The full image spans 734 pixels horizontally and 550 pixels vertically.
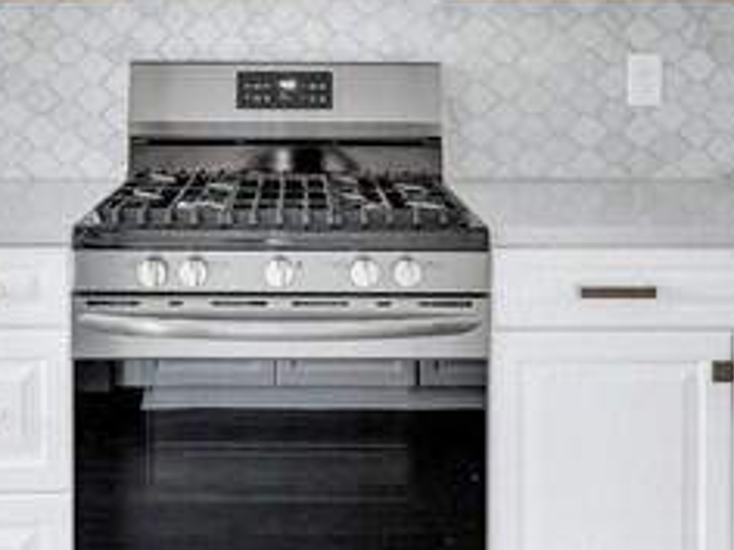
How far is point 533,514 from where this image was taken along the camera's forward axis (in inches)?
95.8

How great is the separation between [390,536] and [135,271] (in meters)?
0.63

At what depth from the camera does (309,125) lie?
300 cm

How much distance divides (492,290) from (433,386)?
0.19 m

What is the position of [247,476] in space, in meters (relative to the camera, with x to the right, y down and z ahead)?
(-0.21, 0.34, 2.35)

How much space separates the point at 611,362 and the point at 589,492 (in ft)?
0.75

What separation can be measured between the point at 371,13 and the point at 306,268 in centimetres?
91

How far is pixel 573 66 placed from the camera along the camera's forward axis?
3084mm

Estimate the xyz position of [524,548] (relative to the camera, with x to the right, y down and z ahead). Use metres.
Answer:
(0.27, 0.47, 2.44)

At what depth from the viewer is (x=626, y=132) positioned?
122 inches

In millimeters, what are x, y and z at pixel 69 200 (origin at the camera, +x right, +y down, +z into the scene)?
(-593, -149, 2704)

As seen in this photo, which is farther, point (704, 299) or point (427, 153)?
point (427, 153)

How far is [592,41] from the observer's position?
308 cm

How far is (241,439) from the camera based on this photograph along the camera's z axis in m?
2.34

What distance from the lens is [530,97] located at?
10.1 ft

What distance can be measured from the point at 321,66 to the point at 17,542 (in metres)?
1.22

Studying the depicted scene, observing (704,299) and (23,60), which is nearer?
(704,299)

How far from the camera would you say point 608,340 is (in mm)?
2415

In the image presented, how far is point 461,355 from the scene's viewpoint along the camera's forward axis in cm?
237

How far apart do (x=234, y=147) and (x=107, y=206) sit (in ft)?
1.92

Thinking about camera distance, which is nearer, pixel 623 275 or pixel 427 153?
pixel 623 275
